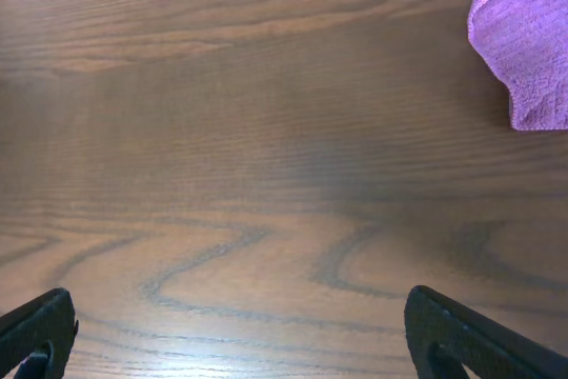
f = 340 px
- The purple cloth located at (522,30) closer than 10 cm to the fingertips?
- no
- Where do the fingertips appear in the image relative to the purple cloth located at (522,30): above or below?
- below
